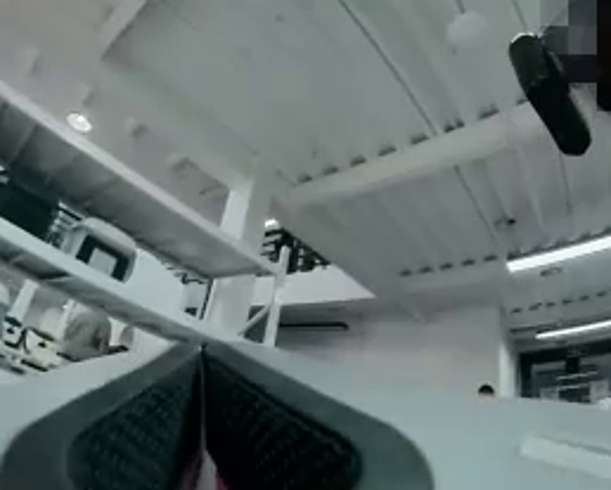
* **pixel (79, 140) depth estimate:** 1111 millimeters
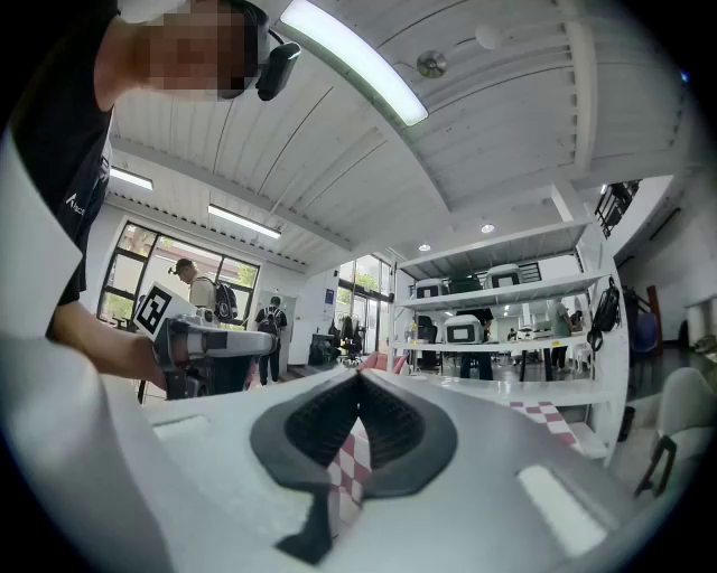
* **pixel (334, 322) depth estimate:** 5127 millimeters
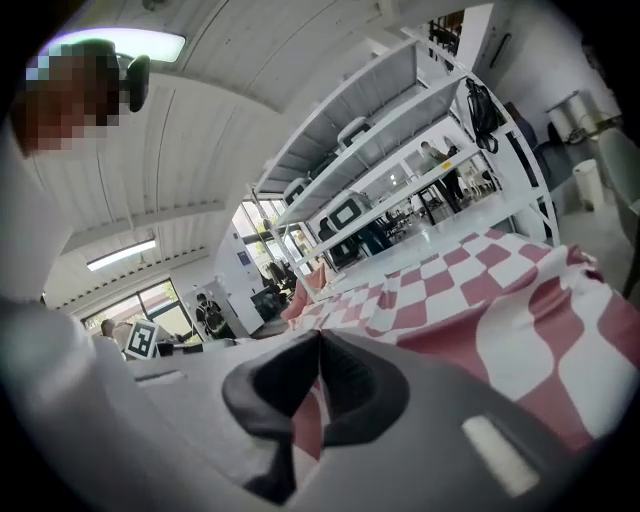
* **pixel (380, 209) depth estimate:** 880 millimeters
